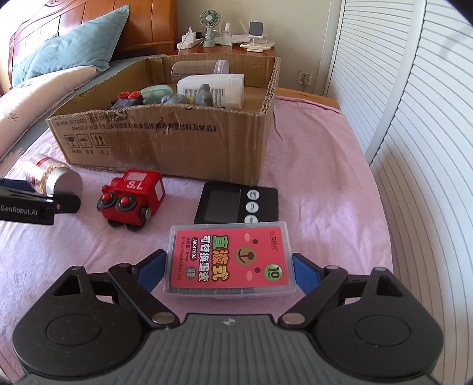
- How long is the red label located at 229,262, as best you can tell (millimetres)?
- The physical length of the red label located at 229,262 comes to roughly 69 mm.
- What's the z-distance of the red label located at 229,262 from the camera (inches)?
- Measured from the camera, the red label located at 229,262 is 5.1 in away.
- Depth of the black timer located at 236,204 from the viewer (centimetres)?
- The black timer located at 236,204 sits 18.9 cm from the camera.
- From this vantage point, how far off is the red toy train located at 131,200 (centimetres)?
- The camera sees the red toy train located at 131,200 at a depth of 16.6 cm.
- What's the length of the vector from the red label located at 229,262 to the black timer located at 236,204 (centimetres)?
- A straight line from the red label located at 229,262 to the black timer located at 236,204 would be 6.9 cm long.
